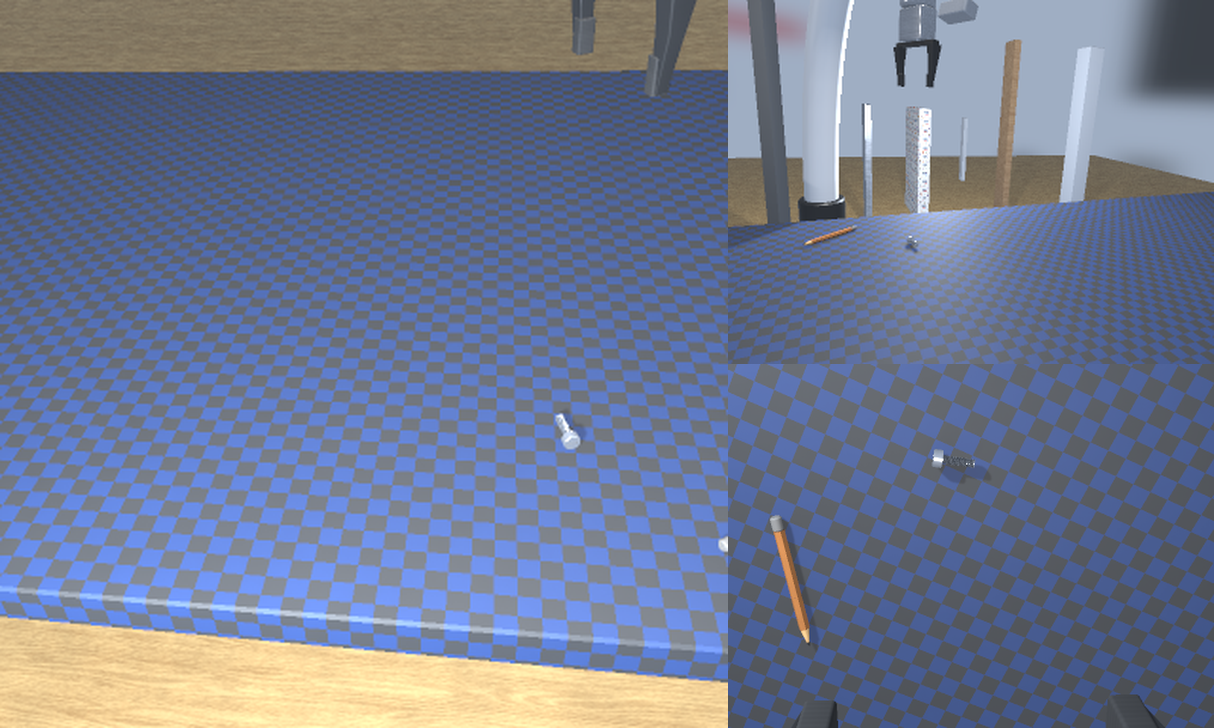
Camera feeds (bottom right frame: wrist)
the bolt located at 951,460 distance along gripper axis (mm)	239
